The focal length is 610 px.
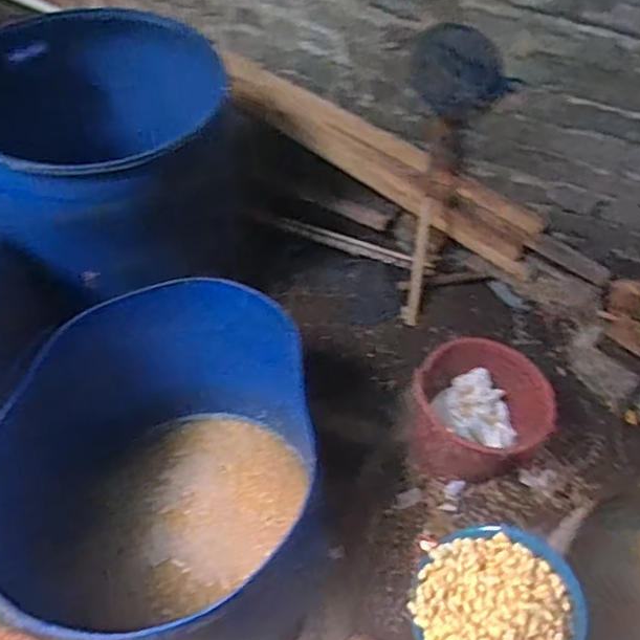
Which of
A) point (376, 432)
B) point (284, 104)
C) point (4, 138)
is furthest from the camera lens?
point (284, 104)

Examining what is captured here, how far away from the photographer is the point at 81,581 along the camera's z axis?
4.463ft

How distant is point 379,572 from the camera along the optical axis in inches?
52.78

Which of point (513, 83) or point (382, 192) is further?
point (382, 192)

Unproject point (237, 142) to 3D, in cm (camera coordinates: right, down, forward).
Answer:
(-24.9, -53.5, 183.8)

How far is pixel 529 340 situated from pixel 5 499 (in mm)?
1406

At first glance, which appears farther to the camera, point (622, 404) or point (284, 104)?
point (284, 104)

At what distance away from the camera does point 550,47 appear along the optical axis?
4.799 ft

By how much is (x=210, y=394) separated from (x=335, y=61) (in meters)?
0.986

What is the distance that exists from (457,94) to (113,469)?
4.355 ft

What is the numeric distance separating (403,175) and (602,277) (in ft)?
2.175

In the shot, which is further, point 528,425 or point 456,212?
point 456,212

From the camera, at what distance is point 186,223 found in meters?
1.830

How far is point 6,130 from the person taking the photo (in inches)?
52.86

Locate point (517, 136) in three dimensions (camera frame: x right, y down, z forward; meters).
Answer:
(0.555, -0.514, 1.679)

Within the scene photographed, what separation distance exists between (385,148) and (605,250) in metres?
0.713

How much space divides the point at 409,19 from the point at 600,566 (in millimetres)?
1358

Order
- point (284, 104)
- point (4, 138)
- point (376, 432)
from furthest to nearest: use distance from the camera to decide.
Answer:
point (284, 104) > point (376, 432) > point (4, 138)

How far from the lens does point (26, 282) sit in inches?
51.38

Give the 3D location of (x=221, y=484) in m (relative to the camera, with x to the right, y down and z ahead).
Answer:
(-0.235, 0.394, 1.484)

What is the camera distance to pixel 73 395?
1422mm

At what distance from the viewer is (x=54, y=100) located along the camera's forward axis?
136.9cm

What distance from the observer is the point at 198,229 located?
1.849 m
